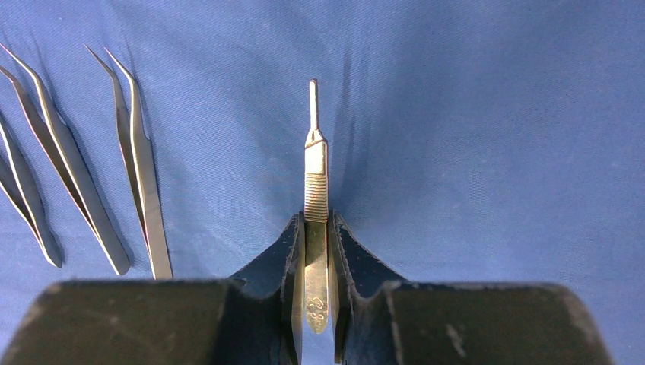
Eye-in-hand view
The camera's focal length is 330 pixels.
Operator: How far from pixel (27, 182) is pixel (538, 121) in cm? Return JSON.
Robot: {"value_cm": 23.0}
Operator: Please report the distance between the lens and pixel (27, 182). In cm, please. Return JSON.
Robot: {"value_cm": 15.9}
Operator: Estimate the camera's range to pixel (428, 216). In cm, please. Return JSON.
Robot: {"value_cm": 15.0}
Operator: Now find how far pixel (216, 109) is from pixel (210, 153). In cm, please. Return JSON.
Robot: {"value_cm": 2.1}
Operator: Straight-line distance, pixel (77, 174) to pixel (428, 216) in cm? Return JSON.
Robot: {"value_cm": 16.4}
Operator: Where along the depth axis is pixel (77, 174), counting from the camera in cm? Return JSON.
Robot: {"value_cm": 15.3}
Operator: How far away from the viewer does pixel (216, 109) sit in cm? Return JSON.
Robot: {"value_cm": 13.4}
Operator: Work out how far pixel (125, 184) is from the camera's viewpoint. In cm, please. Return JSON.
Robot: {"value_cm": 15.6}
